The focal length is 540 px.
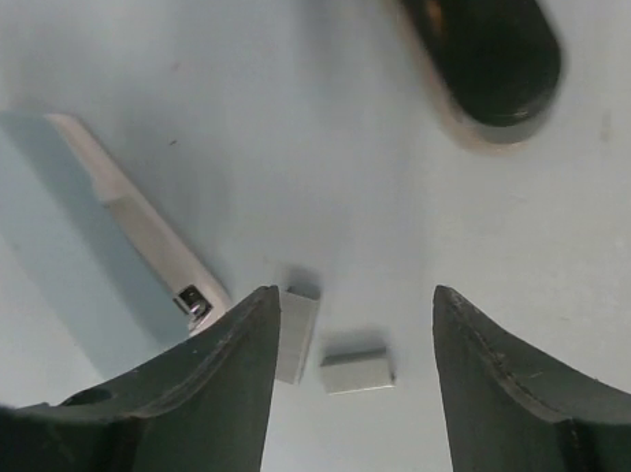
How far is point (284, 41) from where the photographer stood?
18.9cm

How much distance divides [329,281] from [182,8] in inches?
4.40

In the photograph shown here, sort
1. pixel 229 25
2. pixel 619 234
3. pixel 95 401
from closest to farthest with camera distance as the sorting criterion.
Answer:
pixel 95 401
pixel 619 234
pixel 229 25

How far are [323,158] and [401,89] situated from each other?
0.036 m

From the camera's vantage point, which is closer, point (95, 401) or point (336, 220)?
point (95, 401)

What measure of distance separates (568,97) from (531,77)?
0.202 feet

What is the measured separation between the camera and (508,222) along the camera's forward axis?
0.179m

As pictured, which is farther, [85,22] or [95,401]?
[85,22]

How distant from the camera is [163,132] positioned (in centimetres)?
20.7

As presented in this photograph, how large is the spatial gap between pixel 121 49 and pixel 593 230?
182 mm

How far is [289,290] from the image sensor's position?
20.5cm

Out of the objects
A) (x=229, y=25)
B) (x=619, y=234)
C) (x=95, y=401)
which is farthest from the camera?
(x=229, y=25)

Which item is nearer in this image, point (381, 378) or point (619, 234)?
point (619, 234)

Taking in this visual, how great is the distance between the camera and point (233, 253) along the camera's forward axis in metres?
0.209

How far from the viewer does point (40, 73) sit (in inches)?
8.53

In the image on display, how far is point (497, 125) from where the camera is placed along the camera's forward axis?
0.433 feet

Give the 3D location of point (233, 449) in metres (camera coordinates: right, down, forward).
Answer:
(-0.015, 0.038, 0.097)

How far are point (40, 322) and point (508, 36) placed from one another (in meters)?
0.219

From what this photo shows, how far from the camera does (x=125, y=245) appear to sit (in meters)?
0.180

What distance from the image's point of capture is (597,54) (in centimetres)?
16.2

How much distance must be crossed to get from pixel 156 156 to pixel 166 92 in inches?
0.96

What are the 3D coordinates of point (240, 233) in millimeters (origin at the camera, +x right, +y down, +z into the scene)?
(-28, -1, 206)

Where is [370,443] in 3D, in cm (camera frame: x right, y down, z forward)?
(2.2, 8.2, 20.8)
